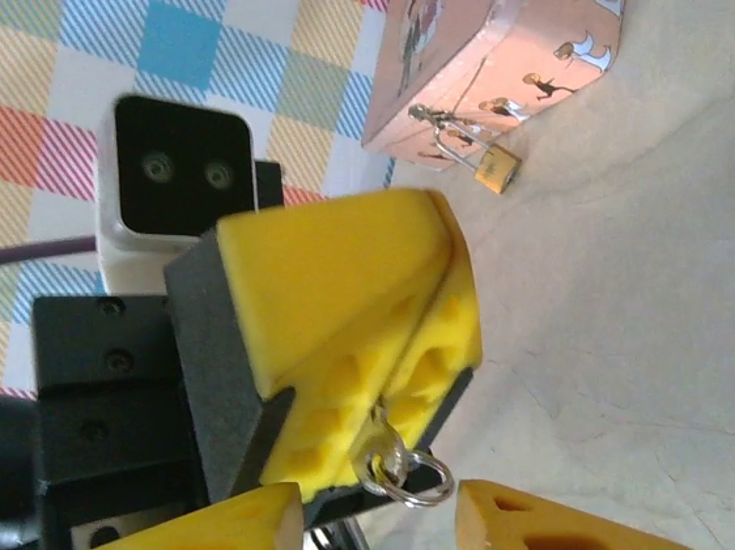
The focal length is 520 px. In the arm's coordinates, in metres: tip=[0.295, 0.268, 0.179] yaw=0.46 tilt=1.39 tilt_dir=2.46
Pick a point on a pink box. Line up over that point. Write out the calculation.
Pink box: at (493, 65)
Where the gripper would land: (377, 508)
Gap right in the image ≈ -0.031 m (as if seen from straight overhead; perspective puts the point's pixel right of the landing spot)
Gap up in the image ≈ 0.292 m
Image right, in the arm's axes = (cos(yaw), sin(yaw)) = (cos(0.46), sin(0.46)) = (0.896, 0.444)
Image up, in the arm's axes = (-sin(yaw), cos(yaw)) = (-0.444, 0.896)
Move = gap right * image right + gap up * image up = -0.031 * (0.896, 0.444) + 0.292 * (-0.444, 0.896) = (-0.157, 0.248) m
Goal = tip + move = (0.295, 0.268) + (-0.157, 0.248) = (0.138, 0.516) m
Distance to move = sqrt((-0.157)^2 + 0.248^2) = 0.294 m
Already lined up (within 0.02 m)? 0.294 >= 0.02, so no
